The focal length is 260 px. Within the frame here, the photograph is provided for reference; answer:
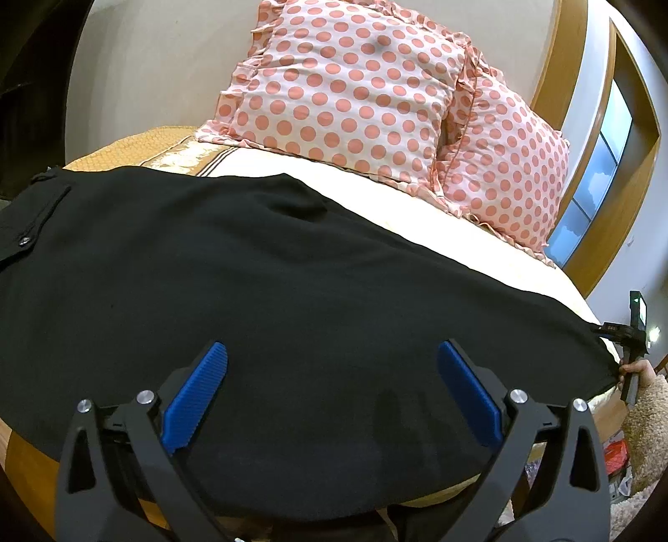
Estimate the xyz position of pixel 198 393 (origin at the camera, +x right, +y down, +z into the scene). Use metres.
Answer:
(-0.049, 0.044, 0.075)

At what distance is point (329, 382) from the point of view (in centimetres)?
11.7

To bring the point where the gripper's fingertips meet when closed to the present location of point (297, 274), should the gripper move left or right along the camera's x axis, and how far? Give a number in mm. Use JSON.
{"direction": "left", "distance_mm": 25}

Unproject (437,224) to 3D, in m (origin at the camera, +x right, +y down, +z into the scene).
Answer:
(0.170, -0.078, 0.393)

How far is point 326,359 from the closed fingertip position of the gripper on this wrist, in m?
0.01

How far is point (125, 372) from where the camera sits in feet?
0.27

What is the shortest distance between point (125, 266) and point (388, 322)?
0.17 meters

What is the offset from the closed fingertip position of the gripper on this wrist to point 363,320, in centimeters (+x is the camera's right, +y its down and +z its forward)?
(1.9, -0.4, 3.0)

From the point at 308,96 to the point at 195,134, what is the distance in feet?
0.77

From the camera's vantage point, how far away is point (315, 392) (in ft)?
0.37

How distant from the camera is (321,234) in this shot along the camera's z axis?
0.21 meters

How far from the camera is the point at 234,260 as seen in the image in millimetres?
161

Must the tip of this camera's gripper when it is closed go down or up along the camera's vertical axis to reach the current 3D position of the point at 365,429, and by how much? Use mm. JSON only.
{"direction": "down", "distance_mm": 40}

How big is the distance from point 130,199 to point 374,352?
0.21m

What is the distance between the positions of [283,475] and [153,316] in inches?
3.89

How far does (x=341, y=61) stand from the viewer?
0.36m

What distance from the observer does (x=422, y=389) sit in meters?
0.13

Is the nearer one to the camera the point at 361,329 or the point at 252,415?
the point at 252,415

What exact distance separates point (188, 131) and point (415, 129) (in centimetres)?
47.1

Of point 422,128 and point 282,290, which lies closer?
point 282,290

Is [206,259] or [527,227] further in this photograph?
[527,227]

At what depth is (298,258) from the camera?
188mm

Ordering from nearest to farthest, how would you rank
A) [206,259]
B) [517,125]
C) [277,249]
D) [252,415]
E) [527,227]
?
1. [252,415]
2. [206,259]
3. [277,249]
4. [517,125]
5. [527,227]

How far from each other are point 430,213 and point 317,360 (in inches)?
14.83

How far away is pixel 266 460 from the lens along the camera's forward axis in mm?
80

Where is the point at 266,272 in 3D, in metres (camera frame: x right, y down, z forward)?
(-0.044, 0.001, 0.165)

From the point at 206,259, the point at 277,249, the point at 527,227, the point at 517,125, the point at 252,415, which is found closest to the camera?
the point at 252,415
